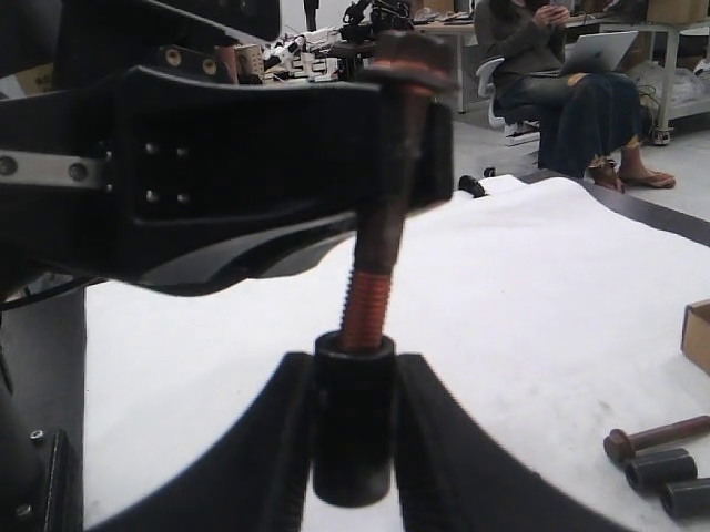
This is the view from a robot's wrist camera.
Q1. Any idea how far point (546, 182) is from the bolt at (653, 436)? Answer in centimetres.
A1. about 45.6 cm

Q2. Any idea how far point (418, 407) is from the black sleeve at (353, 419)? Answer in centimetres.
A2. about 1.8 cm

Q3. Any idea how far point (104, 297) is from point (251, 487)? Answer in centimetres.
A3. about 61.2 cm

Q4. Any idea how far point (211, 417) is from point (336, 474)? Answer in centimetres.
A4. about 33.3 cm

Q5. depth check: the black sleeve at (353, 419) vs the bolt at (653, 436), which is farther
A5. the bolt

Q6. Compute the depth of point (212, 303) in camera coordinates. Answer in centimetres.
A6. about 57.2 cm

Q7. What's the distance to point (211, 417) from the camera position? Answer in centimetres.
A7. about 41.0 cm

